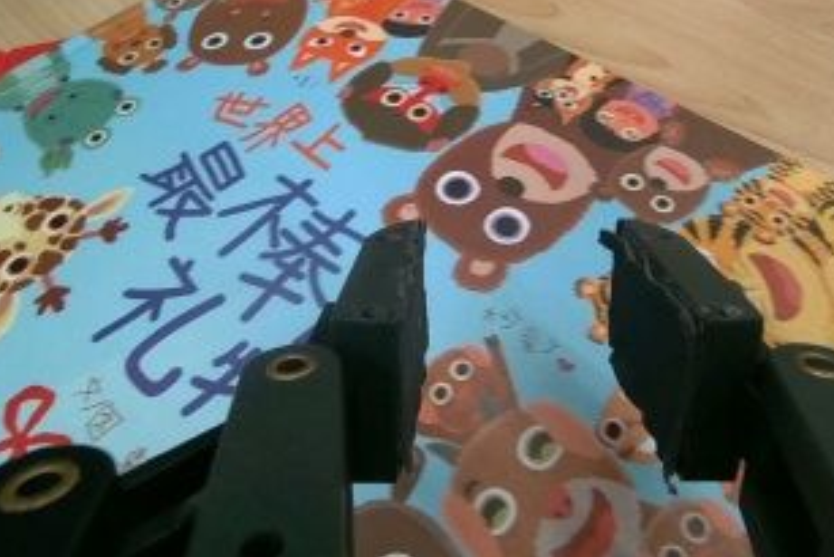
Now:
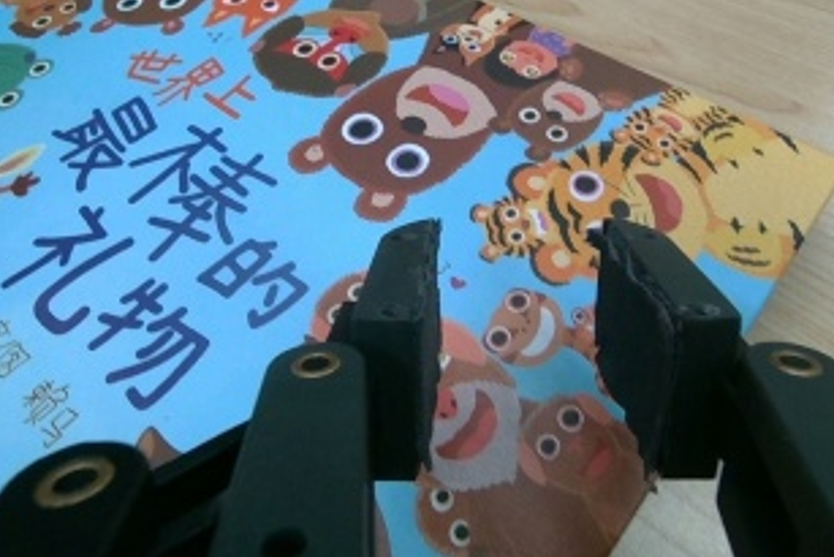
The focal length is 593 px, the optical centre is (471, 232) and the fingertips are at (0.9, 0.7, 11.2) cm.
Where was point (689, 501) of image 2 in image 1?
out of view
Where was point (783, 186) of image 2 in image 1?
out of view
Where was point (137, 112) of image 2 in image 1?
[224, 158]
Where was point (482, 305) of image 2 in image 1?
[593, 392]
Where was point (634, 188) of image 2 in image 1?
[748, 269]
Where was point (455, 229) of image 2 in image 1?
[560, 305]
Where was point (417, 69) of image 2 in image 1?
[511, 125]
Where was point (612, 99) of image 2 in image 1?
[719, 168]
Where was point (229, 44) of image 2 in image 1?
[316, 89]
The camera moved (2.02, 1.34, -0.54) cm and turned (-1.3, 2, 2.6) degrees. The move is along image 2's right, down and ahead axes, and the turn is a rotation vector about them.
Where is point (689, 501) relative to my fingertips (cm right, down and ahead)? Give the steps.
Match in image 1: out of view, so can't triangulate
Depth by eye ≈ 12.5 cm
Right of the camera = (x - centre x) * depth / focal length = (689 - 471) * 12.5 / 593 = 4.6 cm
Down from the camera = (y - centre y) * depth / focal length = (501 - 232) * 12.5 / 593 = 5.7 cm
From the fingertips = (right, down, depth) - fingertips = (4.6, 5.7, 12.5) - (0.9, 0.7, 11.2) = (3.7, 5.0, 1.3) cm
Between the fingers? no
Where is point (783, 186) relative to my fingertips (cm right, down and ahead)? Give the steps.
Match in image 1: out of view, so can't triangulate
Depth by eye ≈ 14.3 cm
Right of the camera = (x - centre x) * depth / focal length = (783 - 471) * 14.3 / 593 = 7.5 cm
Down from the camera = (y - centre y) * depth / focal length = (186 - 232) * 14.3 / 593 = -1.1 cm
From the fingertips = (right, down, depth) - fingertips = (7.5, -1.1, 14.3) - (0.9, 0.7, 11.2) = (6.6, -1.8, 3.1) cm
Between the fingers? no
